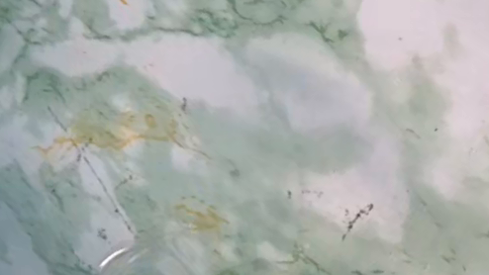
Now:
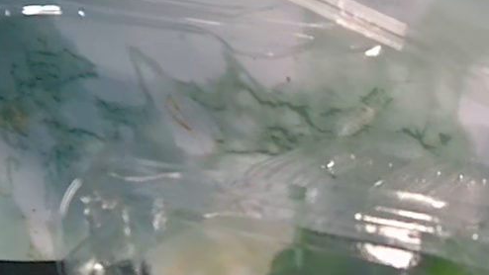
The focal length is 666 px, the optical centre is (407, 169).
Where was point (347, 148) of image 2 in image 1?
[261, 35]
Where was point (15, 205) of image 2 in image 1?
out of view
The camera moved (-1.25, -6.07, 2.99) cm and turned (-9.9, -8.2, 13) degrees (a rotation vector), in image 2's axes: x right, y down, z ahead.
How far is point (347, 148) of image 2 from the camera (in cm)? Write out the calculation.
Match in image 1: (261, 35)
Lens distortion: small, but non-square pixels can throw off triangulation
Depth ≈ 17.0 cm
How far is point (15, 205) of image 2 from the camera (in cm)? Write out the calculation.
Match in image 1: out of view, so can't triangulate
Depth ≈ 25.3 cm
